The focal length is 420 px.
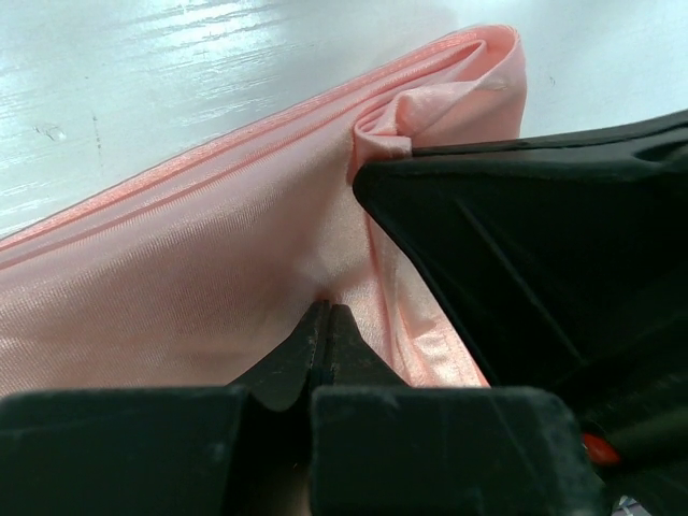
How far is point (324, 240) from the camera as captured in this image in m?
0.138

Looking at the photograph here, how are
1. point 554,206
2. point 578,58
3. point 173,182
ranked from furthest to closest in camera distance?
point 578,58 > point 173,182 > point 554,206

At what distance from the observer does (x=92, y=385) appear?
11.4cm

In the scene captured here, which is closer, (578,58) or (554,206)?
(554,206)

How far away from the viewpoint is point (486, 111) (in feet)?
0.448

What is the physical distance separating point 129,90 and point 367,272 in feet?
0.296

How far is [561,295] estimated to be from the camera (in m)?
0.092

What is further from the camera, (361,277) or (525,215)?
(361,277)

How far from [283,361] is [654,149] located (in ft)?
0.276

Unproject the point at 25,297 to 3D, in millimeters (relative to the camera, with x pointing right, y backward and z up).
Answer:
(-76, -98, -8)

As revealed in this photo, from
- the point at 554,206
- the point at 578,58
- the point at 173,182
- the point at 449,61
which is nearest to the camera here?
the point at 554,206

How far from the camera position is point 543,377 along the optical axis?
0.097 m

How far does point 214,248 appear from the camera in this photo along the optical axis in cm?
11.6

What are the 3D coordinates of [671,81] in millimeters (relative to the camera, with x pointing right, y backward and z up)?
(165, -211, 93)

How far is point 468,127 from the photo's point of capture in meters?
0.135

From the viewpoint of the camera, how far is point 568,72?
0.171m

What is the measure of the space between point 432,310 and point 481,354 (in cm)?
6.2

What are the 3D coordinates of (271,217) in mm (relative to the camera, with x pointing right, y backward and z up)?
(-22, -122, 13)

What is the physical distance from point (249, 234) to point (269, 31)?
0.054 m

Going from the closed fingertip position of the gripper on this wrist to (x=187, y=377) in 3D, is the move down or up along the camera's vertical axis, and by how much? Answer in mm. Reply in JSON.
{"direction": "down", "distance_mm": 18}

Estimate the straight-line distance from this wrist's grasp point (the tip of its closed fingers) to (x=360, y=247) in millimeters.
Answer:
24

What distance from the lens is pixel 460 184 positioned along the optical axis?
106mm

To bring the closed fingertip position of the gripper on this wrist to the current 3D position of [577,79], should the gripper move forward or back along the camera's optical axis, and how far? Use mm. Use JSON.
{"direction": "forward", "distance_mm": 26}

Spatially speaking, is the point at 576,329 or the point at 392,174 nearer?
the point at 576,329

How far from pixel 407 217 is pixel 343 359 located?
0.159 ft

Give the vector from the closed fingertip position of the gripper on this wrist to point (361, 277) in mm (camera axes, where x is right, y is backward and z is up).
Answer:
(11, -2, 11)

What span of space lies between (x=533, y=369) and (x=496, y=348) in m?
0.010
